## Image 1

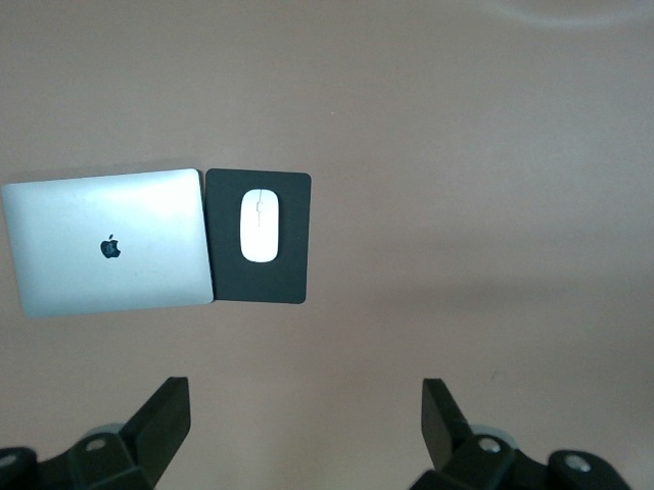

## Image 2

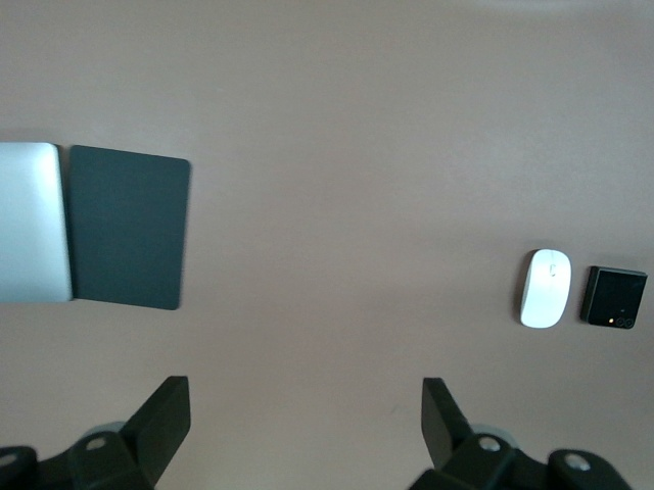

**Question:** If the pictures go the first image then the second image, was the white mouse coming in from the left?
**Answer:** Yes.

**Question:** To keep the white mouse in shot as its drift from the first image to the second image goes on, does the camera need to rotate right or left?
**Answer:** Right.

